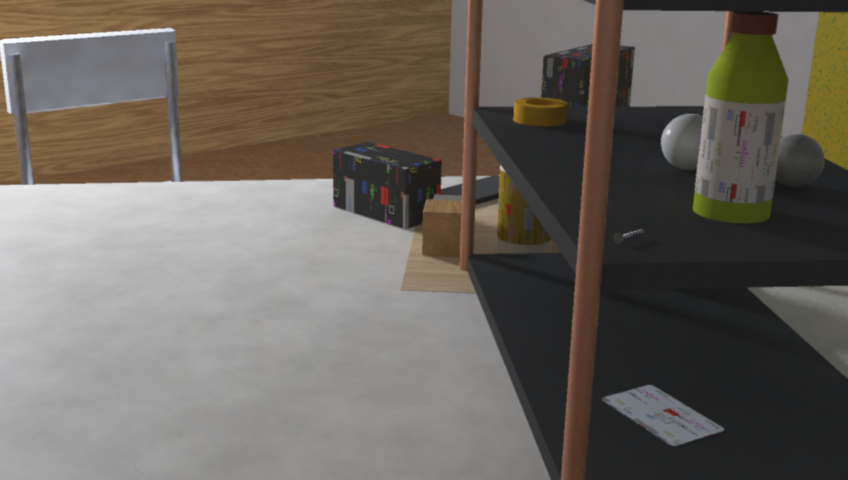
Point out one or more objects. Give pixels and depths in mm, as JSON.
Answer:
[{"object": "ball", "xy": [683, 141], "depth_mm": 819}, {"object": "bottle", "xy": [742, 124], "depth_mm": 683}]

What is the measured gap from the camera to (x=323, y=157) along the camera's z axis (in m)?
4.74

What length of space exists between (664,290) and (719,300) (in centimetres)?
5.7

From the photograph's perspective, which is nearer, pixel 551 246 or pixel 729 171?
pixel 729 171

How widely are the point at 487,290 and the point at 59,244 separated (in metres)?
0.54

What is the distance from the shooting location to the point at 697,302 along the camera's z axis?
3.352 feet

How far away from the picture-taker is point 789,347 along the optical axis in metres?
0.92

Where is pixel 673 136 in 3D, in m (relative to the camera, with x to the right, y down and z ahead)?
(0.207, -0.086, 0.825)

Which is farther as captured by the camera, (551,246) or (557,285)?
(551,246)

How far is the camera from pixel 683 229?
2.260 ft

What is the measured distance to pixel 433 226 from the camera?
3.883 ft

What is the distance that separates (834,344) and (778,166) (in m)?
0.28

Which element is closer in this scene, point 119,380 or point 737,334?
point 119,380

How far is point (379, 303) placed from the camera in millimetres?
1051

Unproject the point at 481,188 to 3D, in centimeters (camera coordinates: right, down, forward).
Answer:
(8.4, -7.5, 145.1)

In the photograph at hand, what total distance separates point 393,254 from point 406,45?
438.4cm

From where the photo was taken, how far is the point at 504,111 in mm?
1070

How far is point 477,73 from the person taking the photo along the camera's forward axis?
1075mm
